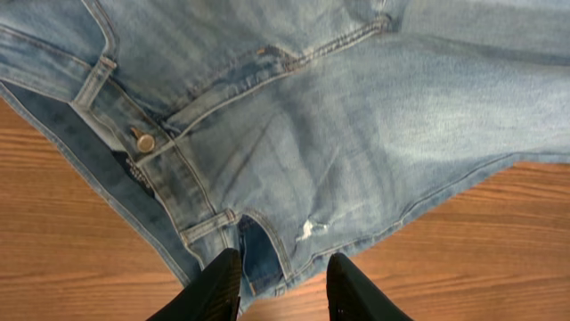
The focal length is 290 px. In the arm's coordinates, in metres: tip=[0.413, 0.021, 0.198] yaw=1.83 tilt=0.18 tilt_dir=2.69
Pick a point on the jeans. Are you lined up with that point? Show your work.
Jeans: pixel (270, 124)
Spot straight below the gripper: (261, 132)
Offset right in the image ~ 0.008 m
Offset up in the image ~ 0.008 m
Image right, in the arm's axes = (cos(yaw), sin(yaw)) = (cos(1.83), sin(1.83)) = (-0.256, 0.967)
Image up, in the arm's axes = (-sin(yaw), cos(yaw)) = (-0.967, -0.256)
Move = offset right * image right + offset up * image up = 0.008 * (-0.256, 0.967) + 0.008 * (-0.967, -0.256) = (-0.010, 0.006) m
Goal = tip + move = (0.413, 0.021) + (-0.010, 0.006) = (0.403, 0.027) m
Distance to move = sqrt((-0.010)**2 + 0.006**2) = 0.012 m
Lined up (within 0.02 m)? 0.012 < 0.02, so yes
